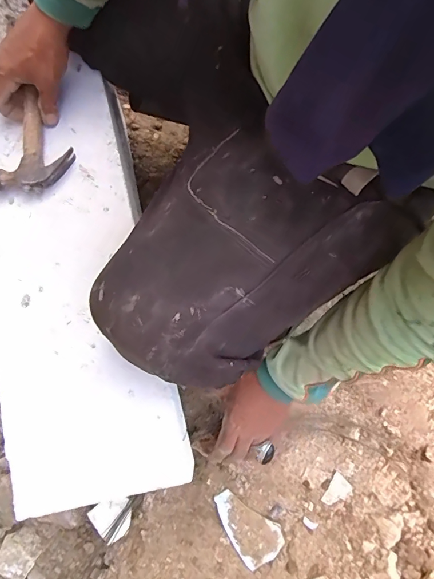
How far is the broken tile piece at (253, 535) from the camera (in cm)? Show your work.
Edges: (225, 489), (272, 560)
Real span ~ 12.5 cm
Span in pixels = sqrt((272 - 225)**2 + (560 - 489)**2) = 85 px
Focal length ~ 400 px
Distance from the camera = focal length * real span / span in pixels = 400 * 12.5 / 85 = 58.8 cm
